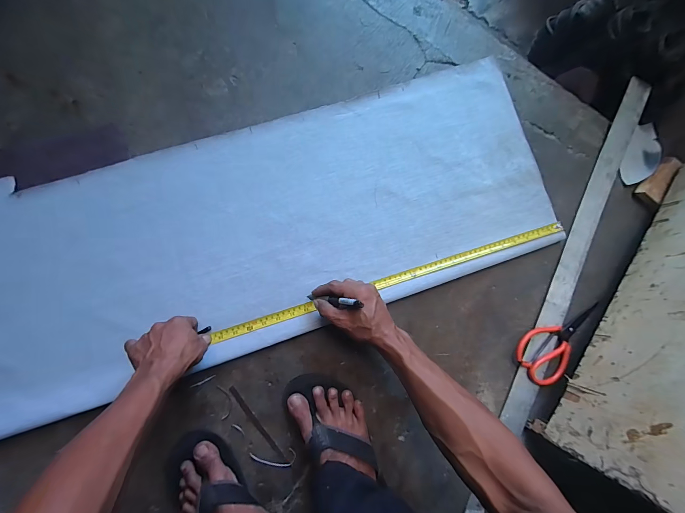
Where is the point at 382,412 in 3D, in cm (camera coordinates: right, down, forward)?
(7.1, 27.7, 55.4)

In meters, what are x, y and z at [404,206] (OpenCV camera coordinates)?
(0.115, -0.094, 0.584)

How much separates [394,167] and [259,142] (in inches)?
9.87

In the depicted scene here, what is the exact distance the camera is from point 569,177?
24.01 inches

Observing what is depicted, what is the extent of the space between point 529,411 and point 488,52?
693 millimetres

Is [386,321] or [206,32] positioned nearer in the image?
[386,321]

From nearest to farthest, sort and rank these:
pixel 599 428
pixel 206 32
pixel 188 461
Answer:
pixel 599 428 < pixel 188 461 < pixel 206 32

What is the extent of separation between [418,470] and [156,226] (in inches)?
24.32

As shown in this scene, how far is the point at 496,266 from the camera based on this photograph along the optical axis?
58.9 centimetres

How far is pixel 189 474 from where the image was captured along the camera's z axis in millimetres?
493

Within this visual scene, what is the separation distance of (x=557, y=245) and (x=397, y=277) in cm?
32.2

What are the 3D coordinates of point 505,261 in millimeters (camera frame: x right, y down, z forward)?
(307, 9, 589)

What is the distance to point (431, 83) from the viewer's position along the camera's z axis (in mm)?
607

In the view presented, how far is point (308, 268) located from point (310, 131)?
25.1cm

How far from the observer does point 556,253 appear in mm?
601

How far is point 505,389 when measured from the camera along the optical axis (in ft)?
1.89

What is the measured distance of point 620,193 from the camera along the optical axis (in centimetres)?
61.8

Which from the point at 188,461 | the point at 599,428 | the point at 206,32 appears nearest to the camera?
the point at 599,428

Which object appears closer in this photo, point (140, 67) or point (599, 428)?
point (599, 428)

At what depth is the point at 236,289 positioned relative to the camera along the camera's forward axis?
550 mm

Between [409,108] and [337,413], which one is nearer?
[337,413]

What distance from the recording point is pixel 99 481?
25.4cm

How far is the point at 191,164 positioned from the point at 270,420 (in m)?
0.46
